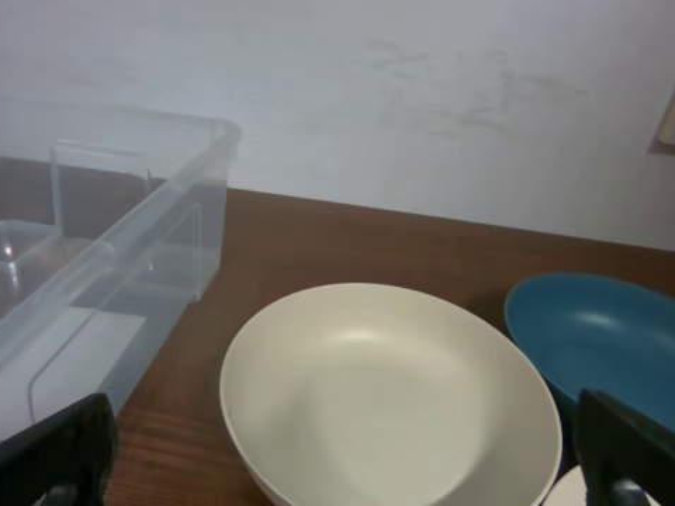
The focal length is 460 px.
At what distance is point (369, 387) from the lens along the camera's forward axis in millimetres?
336

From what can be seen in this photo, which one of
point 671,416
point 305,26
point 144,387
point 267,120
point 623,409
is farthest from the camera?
point 267,120

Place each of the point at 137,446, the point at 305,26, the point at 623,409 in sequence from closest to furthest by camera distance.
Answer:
the point at 623,409 → the point at 137,446 → the point at 305,26

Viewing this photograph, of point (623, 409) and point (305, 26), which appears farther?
point (305, 26)

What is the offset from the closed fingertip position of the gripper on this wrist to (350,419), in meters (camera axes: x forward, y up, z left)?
(0.214, -0.078, -0.010)

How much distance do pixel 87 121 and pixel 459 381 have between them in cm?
39.3

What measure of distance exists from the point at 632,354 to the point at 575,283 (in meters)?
0.077

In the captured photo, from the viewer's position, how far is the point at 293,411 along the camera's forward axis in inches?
12.19

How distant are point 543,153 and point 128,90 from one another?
21.07 inches

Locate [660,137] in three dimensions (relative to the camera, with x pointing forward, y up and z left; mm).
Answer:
(543, 139, -386)

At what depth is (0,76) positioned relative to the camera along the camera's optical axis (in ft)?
1.948

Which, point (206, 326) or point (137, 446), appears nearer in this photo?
point (137, 446)

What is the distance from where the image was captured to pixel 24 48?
1.882 feet

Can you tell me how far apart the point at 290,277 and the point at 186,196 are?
175mm

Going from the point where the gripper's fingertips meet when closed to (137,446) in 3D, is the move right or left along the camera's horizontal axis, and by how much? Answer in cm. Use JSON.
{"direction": "left", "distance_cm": 12.1}

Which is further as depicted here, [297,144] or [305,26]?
[297,144]

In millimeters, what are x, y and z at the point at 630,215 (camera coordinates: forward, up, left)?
(595, 49, -383)

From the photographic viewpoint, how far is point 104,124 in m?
0.414

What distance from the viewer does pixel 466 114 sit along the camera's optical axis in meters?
0.557

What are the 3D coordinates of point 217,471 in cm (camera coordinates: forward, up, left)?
(26.6, -12.8, 7.0)

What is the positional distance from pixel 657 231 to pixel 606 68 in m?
0.232

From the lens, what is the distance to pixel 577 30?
1.645 ft

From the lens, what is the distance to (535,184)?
589 millimetres

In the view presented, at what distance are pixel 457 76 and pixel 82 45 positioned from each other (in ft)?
1.527

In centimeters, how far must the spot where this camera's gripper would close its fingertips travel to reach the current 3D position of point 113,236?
17.5

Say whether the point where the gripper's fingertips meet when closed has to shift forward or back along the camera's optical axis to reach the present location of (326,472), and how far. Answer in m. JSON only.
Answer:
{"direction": "forward", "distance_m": 0.178}

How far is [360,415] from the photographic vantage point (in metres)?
0.313
